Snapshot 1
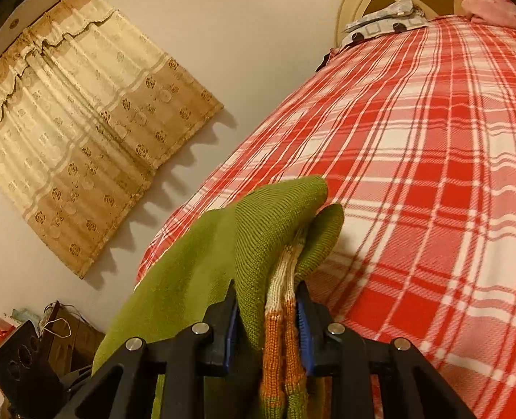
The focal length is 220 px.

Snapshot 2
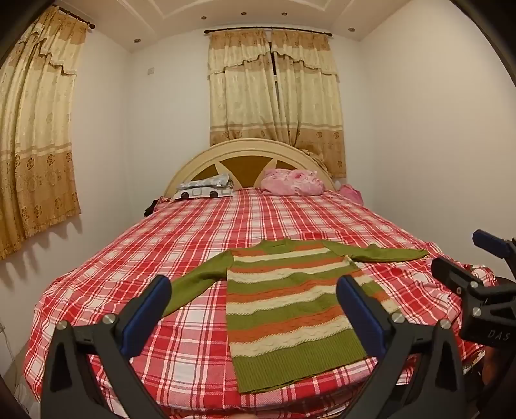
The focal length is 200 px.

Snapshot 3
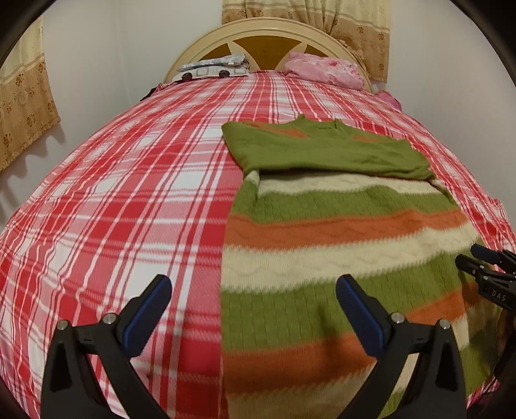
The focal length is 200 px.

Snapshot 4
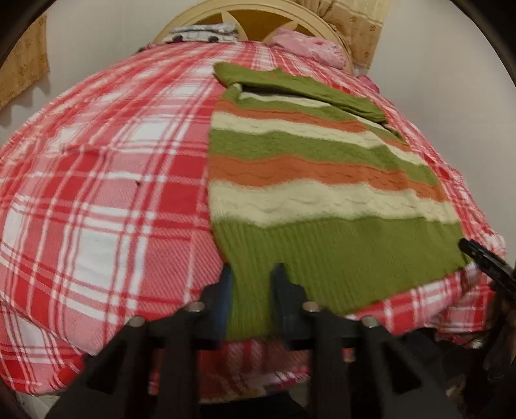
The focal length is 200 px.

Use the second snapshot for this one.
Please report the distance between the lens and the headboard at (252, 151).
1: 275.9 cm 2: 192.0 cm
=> 2
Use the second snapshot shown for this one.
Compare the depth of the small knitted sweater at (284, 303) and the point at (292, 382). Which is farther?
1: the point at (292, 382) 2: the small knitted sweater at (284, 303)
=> 2
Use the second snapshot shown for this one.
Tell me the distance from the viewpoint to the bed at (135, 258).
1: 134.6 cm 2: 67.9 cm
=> 2
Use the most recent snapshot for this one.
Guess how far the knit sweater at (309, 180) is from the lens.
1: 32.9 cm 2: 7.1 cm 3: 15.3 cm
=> 3
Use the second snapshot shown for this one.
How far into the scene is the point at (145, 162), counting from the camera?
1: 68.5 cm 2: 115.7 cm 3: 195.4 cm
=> 3
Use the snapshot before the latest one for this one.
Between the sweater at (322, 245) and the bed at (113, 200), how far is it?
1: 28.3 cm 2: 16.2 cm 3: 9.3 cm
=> 1
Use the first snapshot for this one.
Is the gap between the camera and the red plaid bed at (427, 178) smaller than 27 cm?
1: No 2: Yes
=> 2
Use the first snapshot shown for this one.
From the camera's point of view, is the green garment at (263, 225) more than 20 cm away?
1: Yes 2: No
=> 2
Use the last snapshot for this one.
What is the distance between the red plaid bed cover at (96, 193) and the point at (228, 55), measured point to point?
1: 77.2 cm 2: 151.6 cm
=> 1
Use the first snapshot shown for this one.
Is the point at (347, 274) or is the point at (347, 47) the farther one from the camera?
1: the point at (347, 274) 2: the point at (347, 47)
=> 2
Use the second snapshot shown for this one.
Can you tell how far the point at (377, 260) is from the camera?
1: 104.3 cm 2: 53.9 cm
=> 2
